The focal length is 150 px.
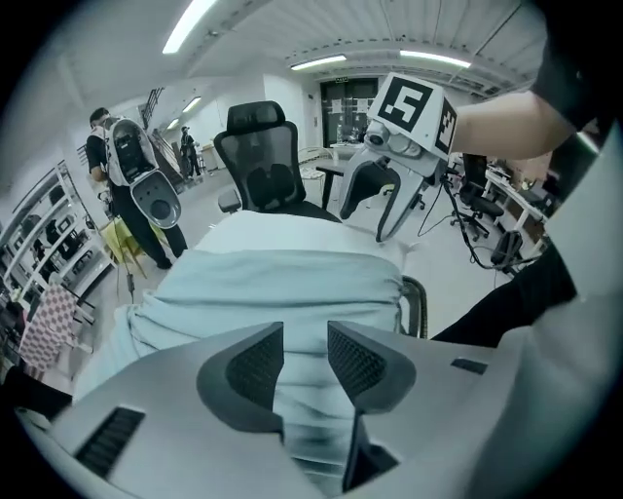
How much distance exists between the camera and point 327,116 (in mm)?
3867

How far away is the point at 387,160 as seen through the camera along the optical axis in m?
0.16

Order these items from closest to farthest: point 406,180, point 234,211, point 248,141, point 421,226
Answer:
1. point 406,180
2. point 234,211
3. point 248,141
4. point 421,226

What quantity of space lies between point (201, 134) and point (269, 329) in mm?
5606

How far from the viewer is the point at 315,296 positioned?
0.507 ft

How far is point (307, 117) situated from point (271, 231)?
5.00 meters

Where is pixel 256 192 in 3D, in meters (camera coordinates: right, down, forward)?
(-0.327, -0.369, 0.872)

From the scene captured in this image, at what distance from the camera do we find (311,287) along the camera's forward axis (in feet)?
0.53

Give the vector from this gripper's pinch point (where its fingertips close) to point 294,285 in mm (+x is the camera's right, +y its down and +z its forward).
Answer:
(-23, -14, 54)

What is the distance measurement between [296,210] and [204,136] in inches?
193.34

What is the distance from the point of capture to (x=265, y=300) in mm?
154

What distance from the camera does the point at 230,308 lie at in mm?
149

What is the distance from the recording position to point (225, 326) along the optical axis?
0.13 metres

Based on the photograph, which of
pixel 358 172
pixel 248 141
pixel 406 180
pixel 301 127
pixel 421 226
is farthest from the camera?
pixel 301 127

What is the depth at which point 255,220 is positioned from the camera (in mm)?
252

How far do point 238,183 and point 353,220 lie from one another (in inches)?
52.41

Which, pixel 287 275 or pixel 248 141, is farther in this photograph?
pixel 248 141

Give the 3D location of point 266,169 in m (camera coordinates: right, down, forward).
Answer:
(-0.263, -0.513, 0.840)

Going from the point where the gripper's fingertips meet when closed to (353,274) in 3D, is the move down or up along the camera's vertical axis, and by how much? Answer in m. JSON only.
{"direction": "up", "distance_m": 0.025}

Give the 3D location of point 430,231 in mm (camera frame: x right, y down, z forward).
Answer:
(1485, -227, 1463)

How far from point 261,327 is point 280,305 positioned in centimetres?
6.2

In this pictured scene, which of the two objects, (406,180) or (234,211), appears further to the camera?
(234,211)

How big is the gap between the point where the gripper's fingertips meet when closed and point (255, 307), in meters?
0.08

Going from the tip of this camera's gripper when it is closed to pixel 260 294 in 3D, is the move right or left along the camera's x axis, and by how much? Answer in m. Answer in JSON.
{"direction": "left", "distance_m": 0.062}

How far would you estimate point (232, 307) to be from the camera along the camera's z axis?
5.89 inches

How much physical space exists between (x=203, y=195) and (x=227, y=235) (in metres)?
3.47

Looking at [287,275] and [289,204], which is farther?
[289,204]
